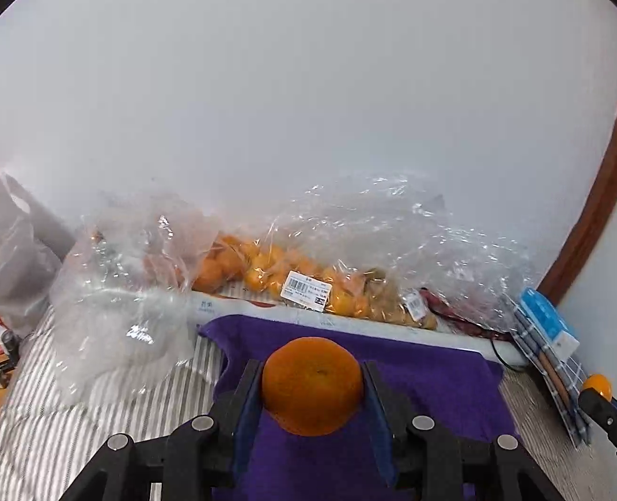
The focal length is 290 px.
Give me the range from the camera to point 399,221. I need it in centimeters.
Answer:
Around 42.5 centimeters.
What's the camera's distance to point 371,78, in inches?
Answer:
Around 13.3 inches.
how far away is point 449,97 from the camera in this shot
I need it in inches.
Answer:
Around 14.0 inches.
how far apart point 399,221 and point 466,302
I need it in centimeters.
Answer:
Around 16.2 centimeters.
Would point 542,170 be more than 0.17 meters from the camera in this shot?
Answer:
Yes.
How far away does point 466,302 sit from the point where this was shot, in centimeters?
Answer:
Around 39.3 centimeters.
